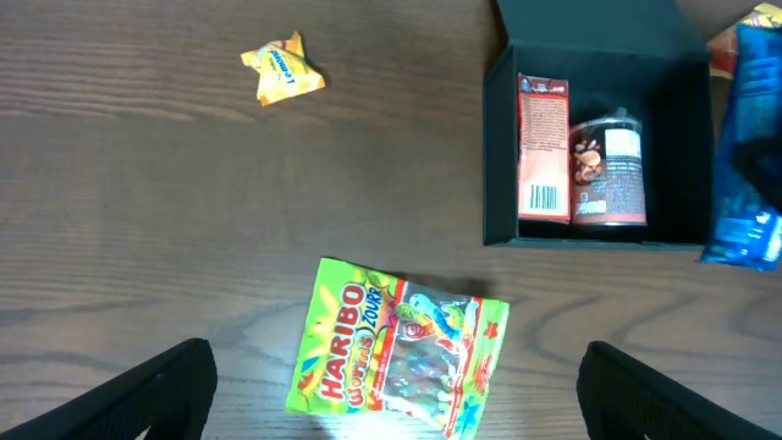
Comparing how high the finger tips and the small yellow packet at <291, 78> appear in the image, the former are lower.
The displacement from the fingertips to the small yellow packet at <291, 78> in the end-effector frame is 10 cm left, 3 cm up and 33 cm forward.
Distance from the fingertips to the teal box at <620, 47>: 40 cm.
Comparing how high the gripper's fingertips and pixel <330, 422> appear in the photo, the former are higher.
